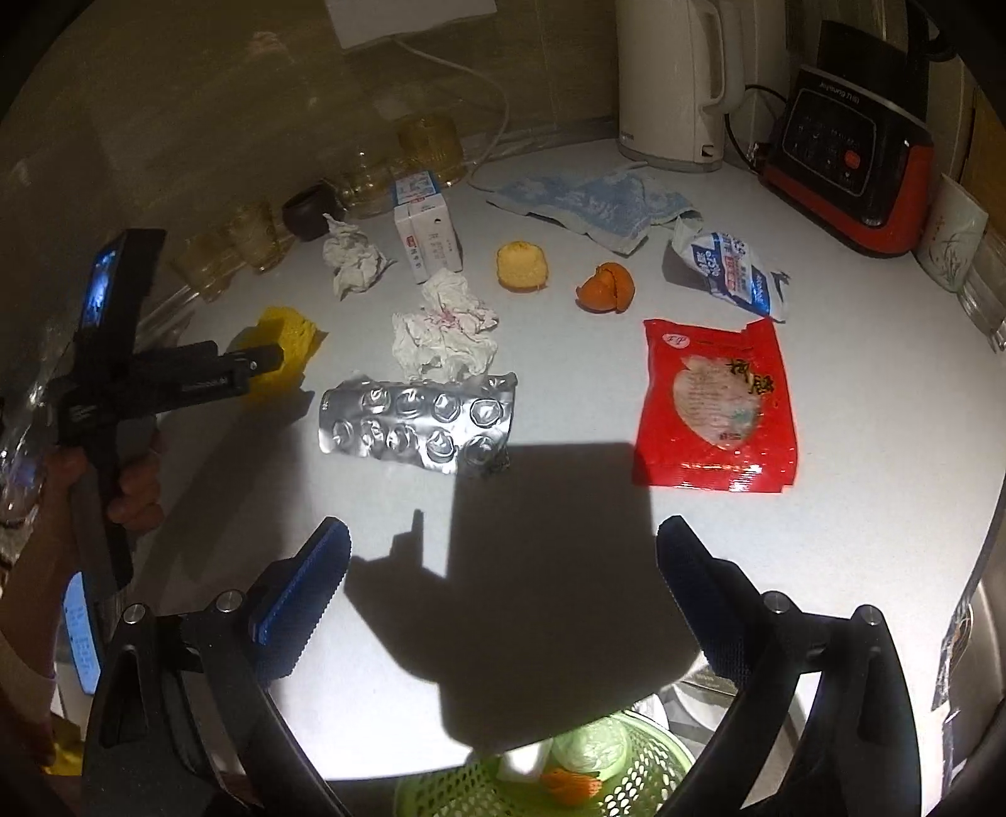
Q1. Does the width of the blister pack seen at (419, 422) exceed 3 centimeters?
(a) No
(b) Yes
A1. (b) Yes

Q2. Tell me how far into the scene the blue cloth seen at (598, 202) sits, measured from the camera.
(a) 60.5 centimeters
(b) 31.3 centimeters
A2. (b) 31.3 centimeters

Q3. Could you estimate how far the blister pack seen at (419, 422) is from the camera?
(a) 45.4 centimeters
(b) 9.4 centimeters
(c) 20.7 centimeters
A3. (c) 20.7 centimeters

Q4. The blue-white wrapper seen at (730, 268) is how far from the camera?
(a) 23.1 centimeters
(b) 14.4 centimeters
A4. (a) 23.1 centimeters

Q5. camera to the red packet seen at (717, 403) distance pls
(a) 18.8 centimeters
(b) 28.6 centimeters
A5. (a) 18.8 centimeters

